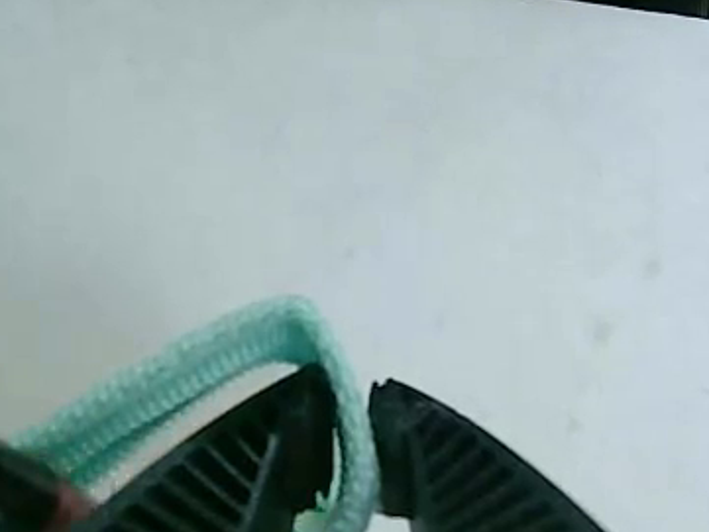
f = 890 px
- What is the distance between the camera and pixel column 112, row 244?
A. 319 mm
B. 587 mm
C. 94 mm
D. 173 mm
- A. 319 mm
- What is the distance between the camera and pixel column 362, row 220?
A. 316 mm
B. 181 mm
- A. 316 mm
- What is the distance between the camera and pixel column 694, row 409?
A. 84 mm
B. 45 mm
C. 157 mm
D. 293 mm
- D. 293 mm
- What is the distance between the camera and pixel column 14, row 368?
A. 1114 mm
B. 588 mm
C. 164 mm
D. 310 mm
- D. 310 mm
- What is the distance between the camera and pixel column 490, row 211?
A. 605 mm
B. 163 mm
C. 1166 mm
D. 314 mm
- D. 314 mm
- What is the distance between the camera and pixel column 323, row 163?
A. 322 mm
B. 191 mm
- A. 322 mm
